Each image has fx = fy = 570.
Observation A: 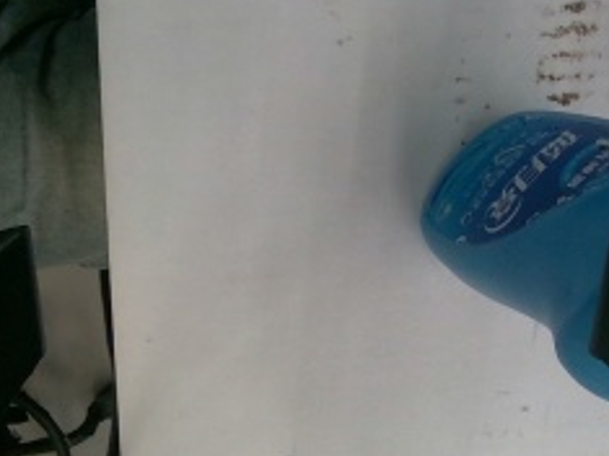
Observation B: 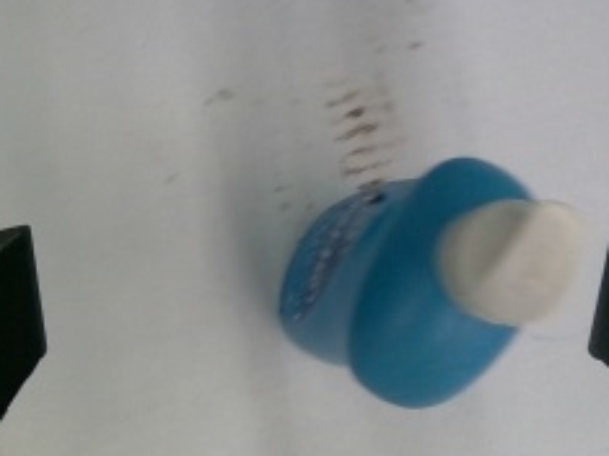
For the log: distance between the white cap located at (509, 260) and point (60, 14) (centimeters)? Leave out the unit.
28.9
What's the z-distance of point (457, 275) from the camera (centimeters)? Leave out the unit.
15.1
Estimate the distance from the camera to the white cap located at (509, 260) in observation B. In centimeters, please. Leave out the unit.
14.3
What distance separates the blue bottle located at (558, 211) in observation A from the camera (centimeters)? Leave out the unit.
19.6
